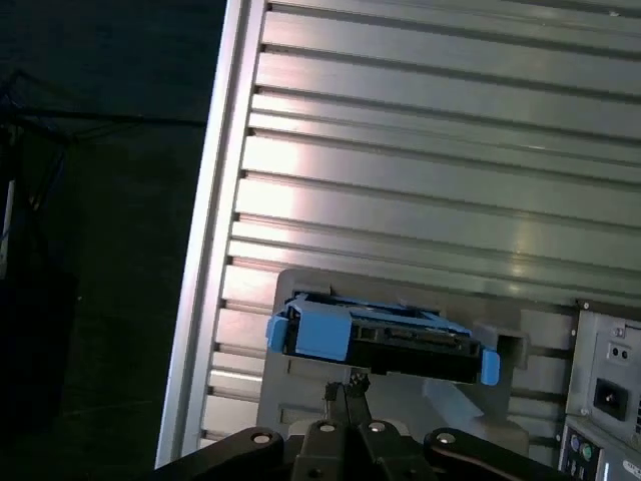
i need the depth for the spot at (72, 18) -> 1243 mm
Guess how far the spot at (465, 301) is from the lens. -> 350 mm
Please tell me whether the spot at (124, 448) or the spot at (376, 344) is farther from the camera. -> the spot at (124, 448)
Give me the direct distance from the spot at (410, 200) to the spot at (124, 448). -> 1224 mm
